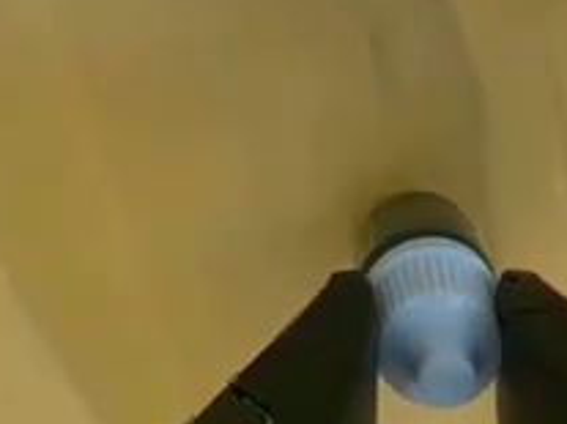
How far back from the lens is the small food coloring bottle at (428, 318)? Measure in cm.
That's 9.8 centimetres.

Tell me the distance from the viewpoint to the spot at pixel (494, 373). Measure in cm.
10.0 centimetres from the camera.

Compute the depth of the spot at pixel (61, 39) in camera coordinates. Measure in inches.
Close to 5.5 inches.

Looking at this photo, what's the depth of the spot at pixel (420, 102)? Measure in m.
0.137 metres from the camera.

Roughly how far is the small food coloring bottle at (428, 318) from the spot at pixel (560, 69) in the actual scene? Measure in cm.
My estimate is 5.6 centimetres.

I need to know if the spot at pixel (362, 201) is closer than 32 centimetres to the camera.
Yes

